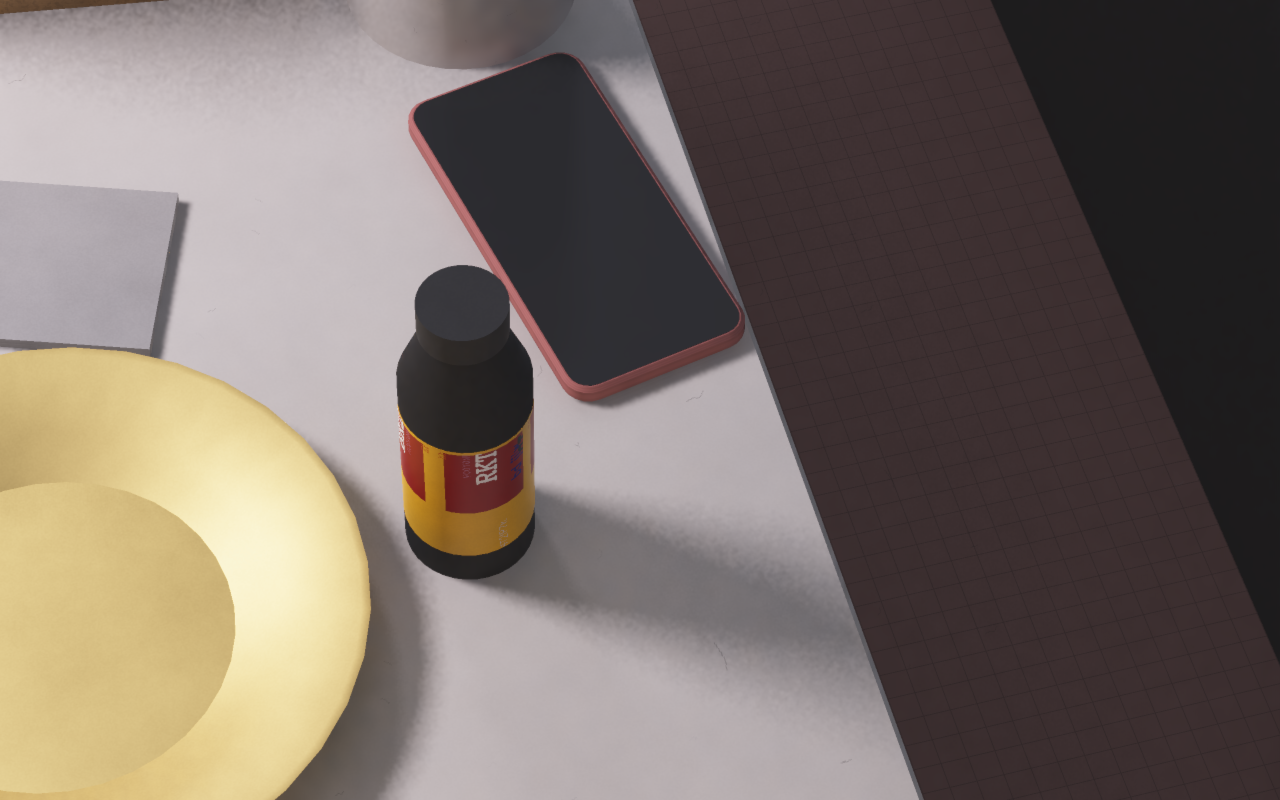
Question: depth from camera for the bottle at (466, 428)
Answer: 1.23 m

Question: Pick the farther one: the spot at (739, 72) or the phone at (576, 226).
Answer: The spot at (739, 72)

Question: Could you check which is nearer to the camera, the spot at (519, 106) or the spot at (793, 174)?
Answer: The spot at (519, 106)

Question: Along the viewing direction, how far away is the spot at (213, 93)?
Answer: 1.43 m

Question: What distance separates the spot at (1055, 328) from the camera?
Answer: 2.13 m

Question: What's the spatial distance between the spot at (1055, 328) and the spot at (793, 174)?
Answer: 0.18 m

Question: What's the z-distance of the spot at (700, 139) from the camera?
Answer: 2.20 m

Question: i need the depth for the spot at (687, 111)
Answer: 2.22 m

